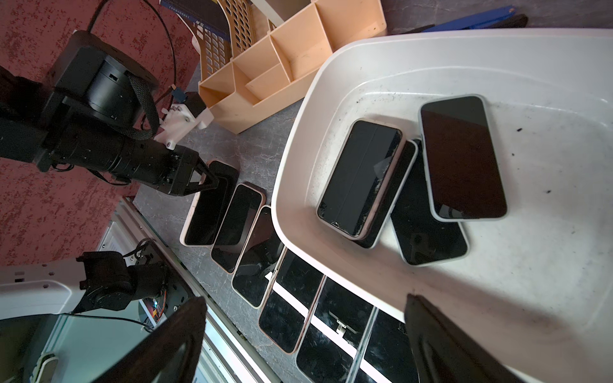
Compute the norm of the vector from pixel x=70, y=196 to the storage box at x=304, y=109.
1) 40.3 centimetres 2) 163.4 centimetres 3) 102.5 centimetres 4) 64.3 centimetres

4) 64.3 centimetres

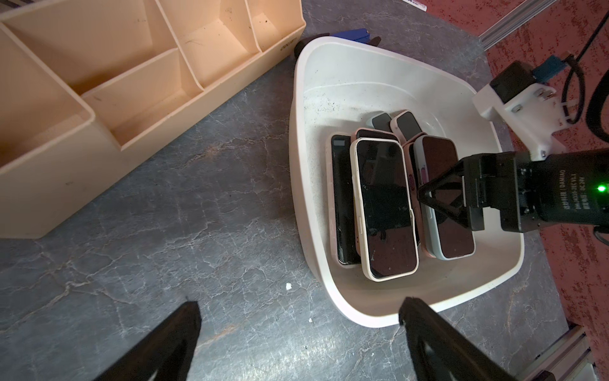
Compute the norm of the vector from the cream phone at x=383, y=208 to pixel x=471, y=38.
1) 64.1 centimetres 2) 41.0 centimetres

1) 64.1 centimetres

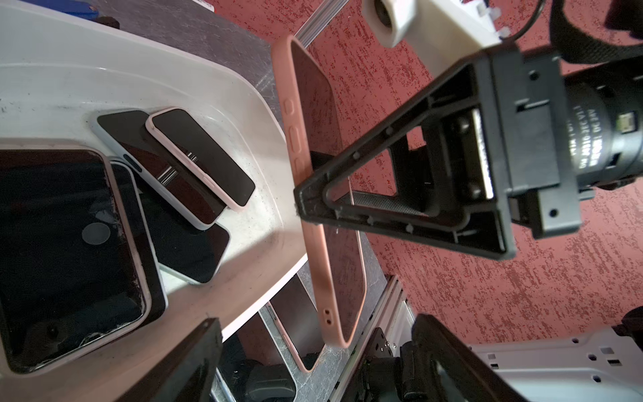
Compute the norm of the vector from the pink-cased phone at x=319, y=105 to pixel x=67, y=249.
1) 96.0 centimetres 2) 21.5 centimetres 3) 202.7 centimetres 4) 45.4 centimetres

2) 21.5 centimetres

